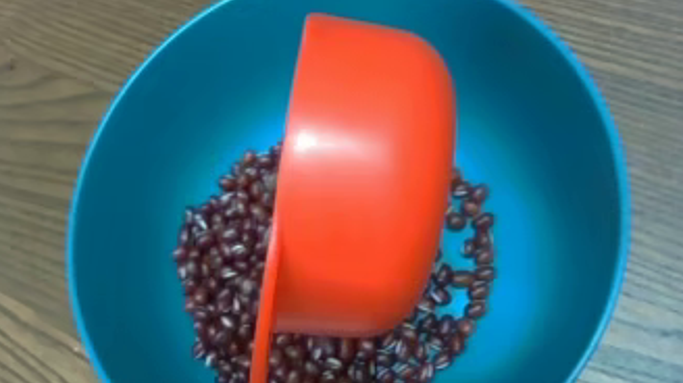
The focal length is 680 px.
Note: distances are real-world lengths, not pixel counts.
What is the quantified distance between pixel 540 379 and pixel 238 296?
10.9 cm

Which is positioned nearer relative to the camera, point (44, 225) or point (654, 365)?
point (654, 365)

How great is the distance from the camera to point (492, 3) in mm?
212

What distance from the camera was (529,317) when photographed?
0.752 feet

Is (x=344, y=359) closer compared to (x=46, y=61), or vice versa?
(x=344, y=359)

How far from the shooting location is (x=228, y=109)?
0.849ft

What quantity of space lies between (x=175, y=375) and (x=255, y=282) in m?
0.04

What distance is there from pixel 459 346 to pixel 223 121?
121mm

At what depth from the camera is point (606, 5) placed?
1.055 feet

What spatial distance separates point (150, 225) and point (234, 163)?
0.04m

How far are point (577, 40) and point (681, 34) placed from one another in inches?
1.62

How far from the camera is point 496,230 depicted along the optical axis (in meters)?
0.25

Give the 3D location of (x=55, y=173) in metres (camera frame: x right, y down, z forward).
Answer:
(-0.151, -0.010, 0.344)

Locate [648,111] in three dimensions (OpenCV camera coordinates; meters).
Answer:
(0.127, -0.033, 0.300)

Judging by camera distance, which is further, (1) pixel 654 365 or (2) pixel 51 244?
(2) pixel 51 244

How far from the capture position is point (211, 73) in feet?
0.80

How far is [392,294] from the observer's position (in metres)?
0.12

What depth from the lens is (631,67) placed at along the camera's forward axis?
0.31m

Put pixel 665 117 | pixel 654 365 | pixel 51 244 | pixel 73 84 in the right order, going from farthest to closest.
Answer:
1. pixel 73 84
2. pixel 51 244
3. pixel 665 117
4. pixel 654 365

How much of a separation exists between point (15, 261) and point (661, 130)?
306mm

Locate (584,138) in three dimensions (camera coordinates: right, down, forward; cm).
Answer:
(6.8, -1.5, 20.3)

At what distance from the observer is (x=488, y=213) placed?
0.25 metres

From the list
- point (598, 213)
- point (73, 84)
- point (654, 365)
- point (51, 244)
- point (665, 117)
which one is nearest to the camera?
point (598, 213)
